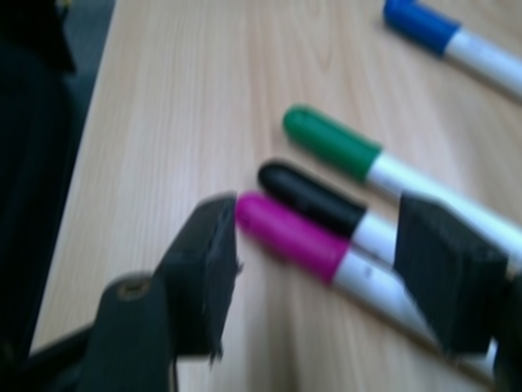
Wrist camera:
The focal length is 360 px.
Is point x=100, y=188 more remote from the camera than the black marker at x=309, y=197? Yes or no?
Yes.
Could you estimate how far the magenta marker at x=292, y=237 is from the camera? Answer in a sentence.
As far as I can tell, the magenta marker at x=292, y=237 is 13.2cm from the camera.
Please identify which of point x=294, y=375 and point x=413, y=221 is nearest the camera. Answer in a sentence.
Between point x=294, y=375 and point x=413, y=221, the one closer to the camera is point x=413, y=221.
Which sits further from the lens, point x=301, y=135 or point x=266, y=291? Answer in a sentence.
Checking point x=266, y=291 against point x=301, y=135, the farther from the camera turns out to be point x=301, y=135.
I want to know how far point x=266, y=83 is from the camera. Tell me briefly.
Point x=266, y=83 sits 19.0cm from the camera.
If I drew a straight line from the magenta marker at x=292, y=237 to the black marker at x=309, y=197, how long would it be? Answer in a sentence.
The distance from the magenta marker at x=292, y=237 to the black marker at x=309, y=197 is 1.9cm.
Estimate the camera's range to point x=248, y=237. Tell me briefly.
From the viewpoint of this photo, point x=248, y=237 is 14.6cm away.
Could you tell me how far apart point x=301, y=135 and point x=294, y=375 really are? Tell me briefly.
The real-world distance between point x=301, y=135 and point x=294, y=375 is approximately 9.7cm.
